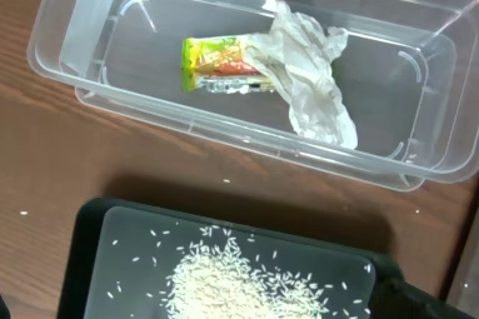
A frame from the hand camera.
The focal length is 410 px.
Q1. After a 15 cm push forward along its pointing axis, is the end effector still shy of the white napkin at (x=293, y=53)? Yes or no?
A1. Yes.

Q2. Operator check: the white napkin left or right of TCP?
A2. Right.

